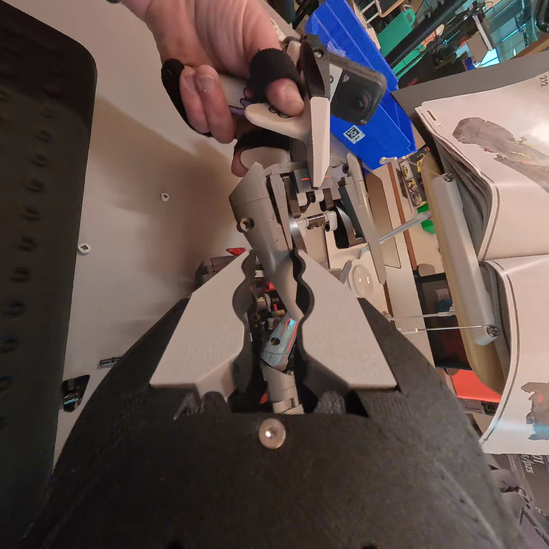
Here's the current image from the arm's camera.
Prompt: Point 312,261 is how far from the camera?
(A) 5.6 centimeters
(B) 2.7 centimeters
(C) 11.8 centimeters
(D) 1.3 centimeters
Response: (C) 11.8 centimeters

Prompt: Point 157,110 is how far from the camera?
(A) 13.7 centimeters
(B) 26.1 centimeters
(C) 7.2 centimeters
Response: (B) 26.1 centimeters

Prompt: Point 490,316 is how far from the camera?
(A) 69.2 centimeters
(B) 115.8 centimeters
(C) 24.8 centimeters
(D) 41.4 centimeters
Response: (C) 24.8 centimeters

Prompt: Point 480,339 is how far from the camera?
(A) 105.0 centimeters
(B) 51.8 centimeters
(C) 25.6 centimeters
(D) 212.6 centimeters
Response: (C) 25.6 centimeters

Prompt: Point 140,211 is how far from the camera?
(A) 41.5 centimeters
(B) 12.0 centimeters
(C) 22.3 centimeters
(D) 76.9 centimeters
Response: (C) 22.3 centimeters

